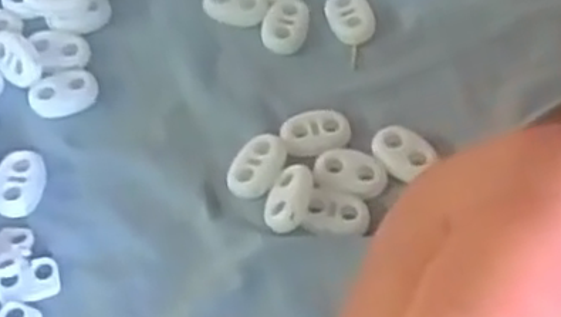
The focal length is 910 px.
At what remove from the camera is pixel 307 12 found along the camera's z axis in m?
0.318

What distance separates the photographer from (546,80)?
0.988ft

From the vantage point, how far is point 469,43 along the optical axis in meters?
0.312

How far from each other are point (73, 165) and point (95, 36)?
0.052 m

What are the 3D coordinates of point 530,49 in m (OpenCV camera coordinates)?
(0.085, -0.037, 0.309)

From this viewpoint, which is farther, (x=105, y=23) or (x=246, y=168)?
(x=105, y=23)

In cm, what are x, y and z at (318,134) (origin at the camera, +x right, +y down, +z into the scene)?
(1.2, -0.8, 28.9)

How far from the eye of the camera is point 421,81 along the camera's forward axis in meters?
0.306

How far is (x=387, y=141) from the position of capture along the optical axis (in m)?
0.286

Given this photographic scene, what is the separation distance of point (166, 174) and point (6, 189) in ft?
0.160

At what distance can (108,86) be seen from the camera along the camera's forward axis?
309 millimetres

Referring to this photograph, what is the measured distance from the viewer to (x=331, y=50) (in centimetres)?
31.6

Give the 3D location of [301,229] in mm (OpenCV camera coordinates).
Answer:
(6, 21, 271)

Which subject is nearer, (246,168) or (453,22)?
(246,168)

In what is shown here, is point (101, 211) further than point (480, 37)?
No

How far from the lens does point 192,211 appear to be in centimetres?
28.1

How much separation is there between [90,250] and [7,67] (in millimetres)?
73

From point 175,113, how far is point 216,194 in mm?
35

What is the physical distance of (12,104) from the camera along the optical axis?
305 millimetres

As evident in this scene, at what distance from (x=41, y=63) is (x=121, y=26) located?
0.032 metres

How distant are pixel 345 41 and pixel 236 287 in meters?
0.098
